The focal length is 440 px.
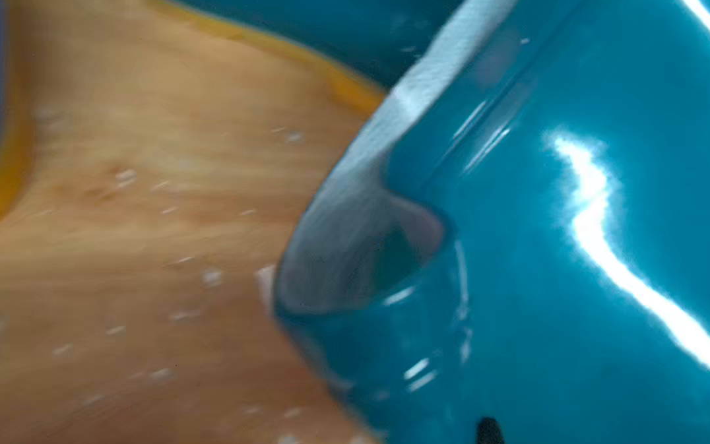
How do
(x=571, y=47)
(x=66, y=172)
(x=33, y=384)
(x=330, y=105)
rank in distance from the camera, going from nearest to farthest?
(x=571, y=47)
(x=33, y=384)
(x=66, y=172)
(x=330, y=105)

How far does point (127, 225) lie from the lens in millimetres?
214

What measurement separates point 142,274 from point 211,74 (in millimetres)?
98

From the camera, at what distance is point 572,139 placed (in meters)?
0.09

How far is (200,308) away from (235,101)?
0.317 feet

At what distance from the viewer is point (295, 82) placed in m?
0.25

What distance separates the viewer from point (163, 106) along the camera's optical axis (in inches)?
9.24

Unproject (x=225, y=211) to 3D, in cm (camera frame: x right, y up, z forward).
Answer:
(-5.5, 0.5, 22.2)

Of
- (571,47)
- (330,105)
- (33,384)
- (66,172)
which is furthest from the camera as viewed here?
(330,105)

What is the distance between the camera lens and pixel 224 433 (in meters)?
0.19

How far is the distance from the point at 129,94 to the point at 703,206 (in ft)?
0.79

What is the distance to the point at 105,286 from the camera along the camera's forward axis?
20.4cm

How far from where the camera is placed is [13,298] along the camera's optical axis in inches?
7.85

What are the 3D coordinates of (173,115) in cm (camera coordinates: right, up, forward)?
(-8.2, 4.8, 23.4)

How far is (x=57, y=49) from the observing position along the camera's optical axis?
23.6cm

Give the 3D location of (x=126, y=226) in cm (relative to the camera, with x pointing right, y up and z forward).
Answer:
(-9.1, -0.1, 21.3)

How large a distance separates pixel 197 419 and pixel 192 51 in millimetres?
163

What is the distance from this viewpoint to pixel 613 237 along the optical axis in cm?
9.7

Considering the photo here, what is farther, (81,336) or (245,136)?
(245,136)

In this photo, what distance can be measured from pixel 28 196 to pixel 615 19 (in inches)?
8.83

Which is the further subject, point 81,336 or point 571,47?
point 81,336

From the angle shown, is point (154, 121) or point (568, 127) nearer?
point (568, 127)

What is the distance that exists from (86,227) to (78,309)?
0.03 metres
